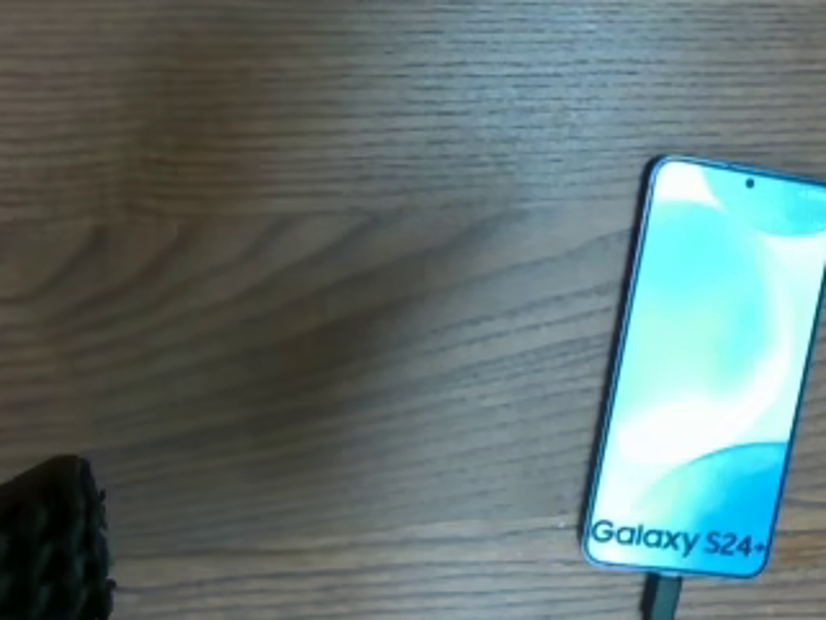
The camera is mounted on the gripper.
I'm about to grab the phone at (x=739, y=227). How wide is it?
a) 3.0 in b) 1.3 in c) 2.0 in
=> a)
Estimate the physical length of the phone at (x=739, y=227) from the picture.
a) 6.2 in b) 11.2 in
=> a)
